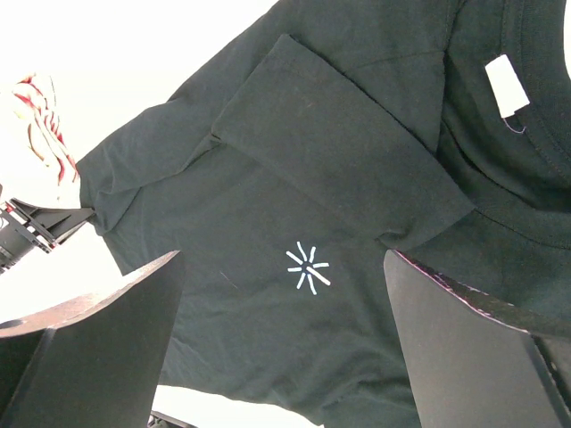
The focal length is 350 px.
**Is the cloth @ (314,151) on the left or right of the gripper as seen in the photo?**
right

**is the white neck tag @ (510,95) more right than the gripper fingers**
yes

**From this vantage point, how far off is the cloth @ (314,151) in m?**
0.30 m

